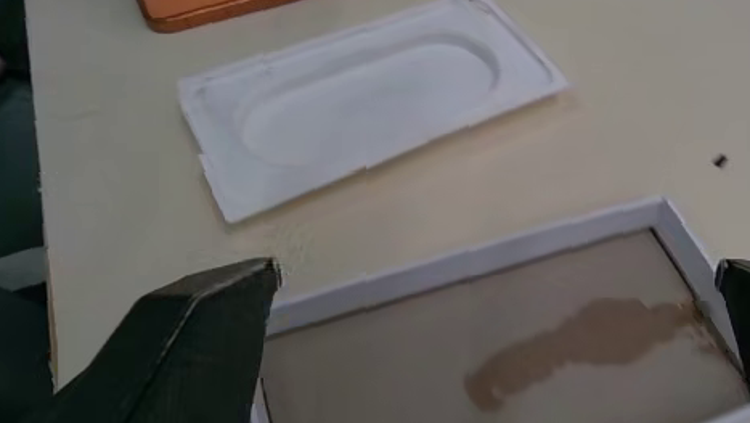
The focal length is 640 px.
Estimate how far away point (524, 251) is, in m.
0.26
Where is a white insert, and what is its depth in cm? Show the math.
Pixel: (296, 119)
Edge pixels: (201, 154), (517, 27)
Span in pixels = √((517 - 201)² + (154 - 27)²) = 341 px
Physical span ≈ 17.8 cm
Distance = focal length × physical span / span in pixels = 640 × 17.8 / 341 = 33.4 cm
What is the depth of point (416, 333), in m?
0.24
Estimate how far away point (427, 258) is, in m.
0.26
